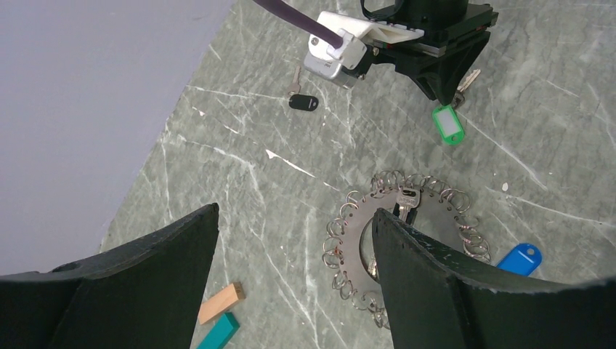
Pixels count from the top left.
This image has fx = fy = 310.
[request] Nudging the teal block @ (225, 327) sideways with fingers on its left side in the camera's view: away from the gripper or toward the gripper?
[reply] toward the gripper
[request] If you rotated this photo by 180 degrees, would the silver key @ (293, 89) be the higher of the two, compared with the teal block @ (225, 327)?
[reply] no
